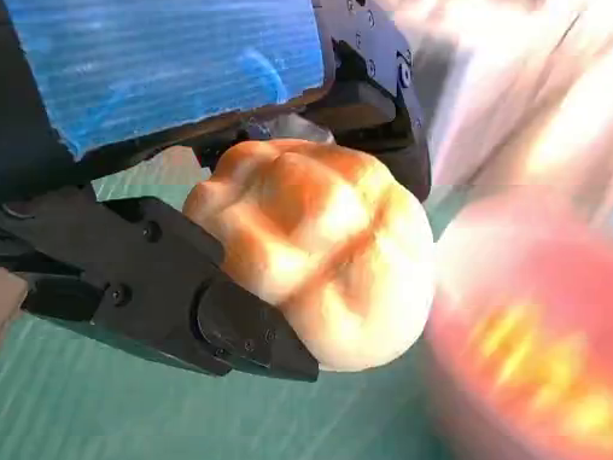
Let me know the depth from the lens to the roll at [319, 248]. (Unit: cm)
10.5
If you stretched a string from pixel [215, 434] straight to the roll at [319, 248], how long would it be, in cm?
17.8
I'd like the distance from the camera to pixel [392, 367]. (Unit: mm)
292
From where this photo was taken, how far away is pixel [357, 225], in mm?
107
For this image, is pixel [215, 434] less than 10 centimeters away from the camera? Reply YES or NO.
NO
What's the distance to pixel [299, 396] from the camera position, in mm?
267
